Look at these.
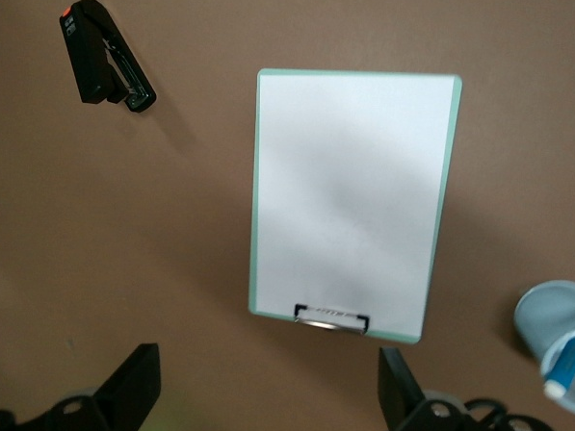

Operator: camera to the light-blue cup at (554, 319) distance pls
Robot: 33.6 centimetres
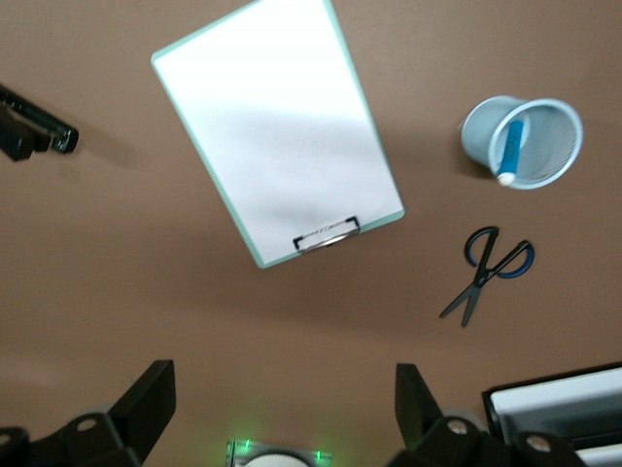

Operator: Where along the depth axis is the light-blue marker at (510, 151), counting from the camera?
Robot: 39.1 centimetres
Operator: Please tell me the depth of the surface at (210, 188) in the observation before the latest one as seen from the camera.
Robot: 48.2 centimetres
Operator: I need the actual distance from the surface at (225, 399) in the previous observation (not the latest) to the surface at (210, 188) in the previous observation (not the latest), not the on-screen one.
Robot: 31.6 centimetres
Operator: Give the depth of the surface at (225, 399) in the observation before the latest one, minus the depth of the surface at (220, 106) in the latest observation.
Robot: 8.0 centimetres
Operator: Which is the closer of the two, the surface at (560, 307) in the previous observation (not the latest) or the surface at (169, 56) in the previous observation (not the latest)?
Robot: the surface at (560, 307) in the previous observation (not the latest)
